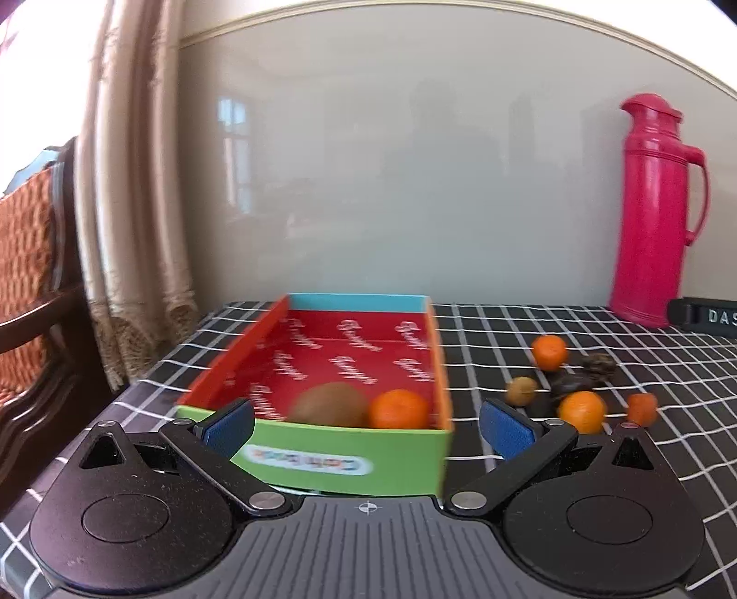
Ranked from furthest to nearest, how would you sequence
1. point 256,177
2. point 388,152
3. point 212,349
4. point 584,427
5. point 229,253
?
point 229,253, point 256,177, point 388,152, point 212,349, point 584,427

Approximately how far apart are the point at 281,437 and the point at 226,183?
0.532m

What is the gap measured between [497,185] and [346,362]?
379 mm

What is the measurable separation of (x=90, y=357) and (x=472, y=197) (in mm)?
777

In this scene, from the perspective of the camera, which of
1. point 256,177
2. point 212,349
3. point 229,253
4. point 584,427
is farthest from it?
point 229,253

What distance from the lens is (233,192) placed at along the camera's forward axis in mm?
562

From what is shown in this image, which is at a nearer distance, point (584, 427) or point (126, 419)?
point (584, 427)

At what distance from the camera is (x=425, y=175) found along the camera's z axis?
516mm

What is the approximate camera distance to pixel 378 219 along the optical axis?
55.0 centimetres

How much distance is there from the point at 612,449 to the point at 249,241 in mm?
618

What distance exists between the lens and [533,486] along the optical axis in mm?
61

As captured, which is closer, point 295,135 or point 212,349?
point 212,349

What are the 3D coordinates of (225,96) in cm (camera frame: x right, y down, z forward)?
(-26.2, -40.8, 49.8)

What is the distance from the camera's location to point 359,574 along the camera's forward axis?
0.042 m

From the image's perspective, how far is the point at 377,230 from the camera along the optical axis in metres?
0.558

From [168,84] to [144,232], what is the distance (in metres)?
0.273

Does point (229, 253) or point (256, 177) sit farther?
point (229, 253)

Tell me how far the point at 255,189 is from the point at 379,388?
43.2cm

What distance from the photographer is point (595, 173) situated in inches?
18.31

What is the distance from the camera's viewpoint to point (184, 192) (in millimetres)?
570

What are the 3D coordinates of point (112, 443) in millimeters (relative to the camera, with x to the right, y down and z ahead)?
(-73, 36, 73)

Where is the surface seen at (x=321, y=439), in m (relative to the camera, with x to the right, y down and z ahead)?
(-0.025, 0.066, 0.178)

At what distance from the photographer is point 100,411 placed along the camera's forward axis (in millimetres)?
540
